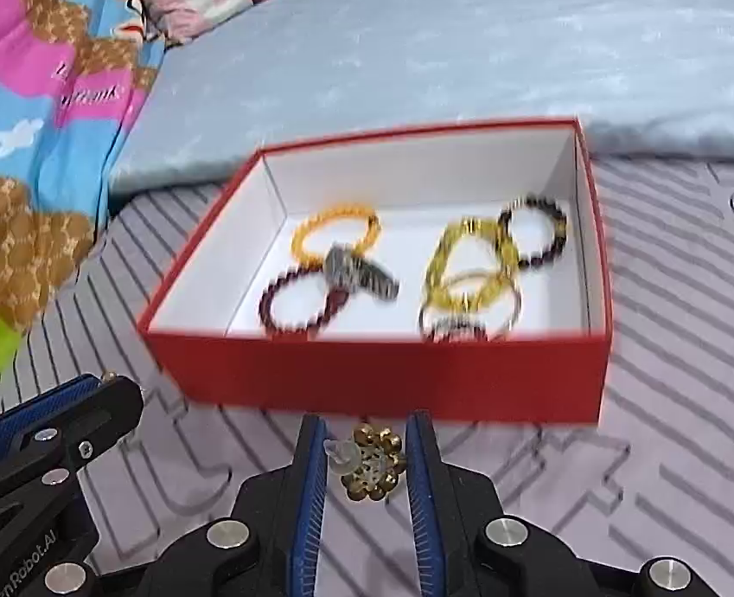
| the gold flower earring @ (372, 460) range from camera | 13.9 cm |
| nearer item, the spot at (186, 580) vs the spot at (725, 216) | The spot at (186, 580) |
| excess range of the spot at (449, 148) relative to the spot at (721, 507) | 16.5 cm |
| the spot at (709, 506) or the spot at (487, 48) in front | The spot at (709, 506) |
| camera-to-spot at (127, 497) distance | 26.4 cm |
| 3D distance between the gold flower earring @ (372, 460) and the spot at (725, 216) | 30.4 cm |
